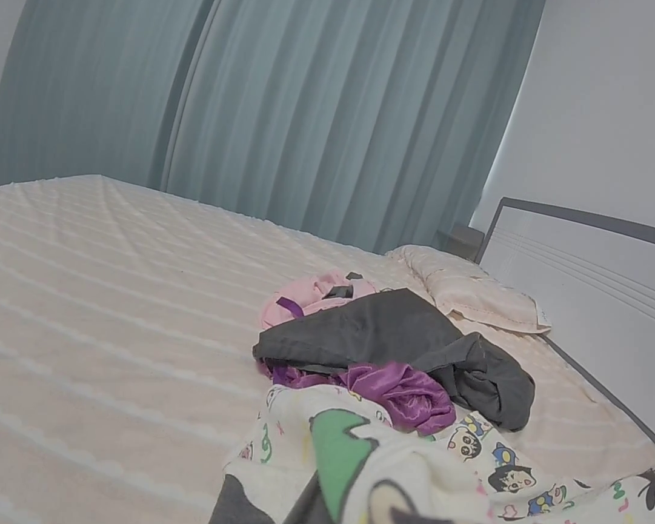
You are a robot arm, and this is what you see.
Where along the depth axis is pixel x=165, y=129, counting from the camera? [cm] About 157.2 cm
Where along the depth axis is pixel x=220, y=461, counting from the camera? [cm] About 25.7 cm
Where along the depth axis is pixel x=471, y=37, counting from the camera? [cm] About 144.5 cm
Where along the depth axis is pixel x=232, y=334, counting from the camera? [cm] About 47.5 cm
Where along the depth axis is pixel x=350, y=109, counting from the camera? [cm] About 155.9 cm
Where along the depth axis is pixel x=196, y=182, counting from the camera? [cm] About 164.8 cm
